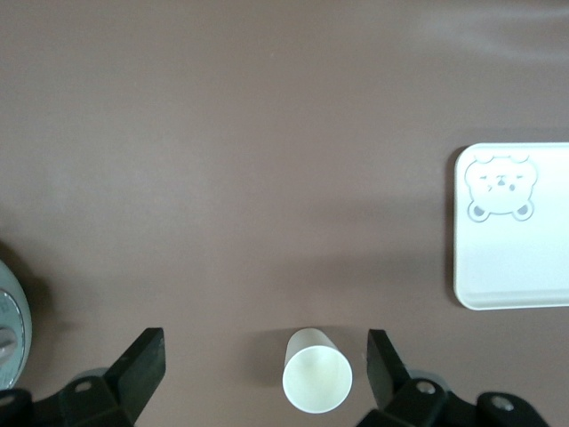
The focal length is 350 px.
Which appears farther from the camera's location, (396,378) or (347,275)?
(347,275)

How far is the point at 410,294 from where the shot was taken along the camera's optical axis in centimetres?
46.5

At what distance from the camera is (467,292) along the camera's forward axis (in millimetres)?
463

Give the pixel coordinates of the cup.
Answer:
(318, 383)

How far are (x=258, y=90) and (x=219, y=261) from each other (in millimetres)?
225

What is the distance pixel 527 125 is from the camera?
462mm

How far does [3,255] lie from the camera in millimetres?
432

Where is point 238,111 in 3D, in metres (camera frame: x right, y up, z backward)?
(-0.062, 0.135, -0.439)

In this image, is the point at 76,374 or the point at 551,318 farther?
the point at 551,318

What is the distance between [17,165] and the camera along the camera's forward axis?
1.402 ft

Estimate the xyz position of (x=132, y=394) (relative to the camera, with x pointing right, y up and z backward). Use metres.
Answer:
(-0.055, -0.064, -0.123)

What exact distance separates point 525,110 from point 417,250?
0.784 feet

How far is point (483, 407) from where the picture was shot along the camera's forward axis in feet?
0.318

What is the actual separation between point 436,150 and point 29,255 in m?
0.545

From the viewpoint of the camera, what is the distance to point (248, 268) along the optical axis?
45.1cm

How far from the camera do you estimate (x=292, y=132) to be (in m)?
0.445

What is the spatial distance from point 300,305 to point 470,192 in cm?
27.3

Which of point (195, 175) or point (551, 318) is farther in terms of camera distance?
point (551, 318)
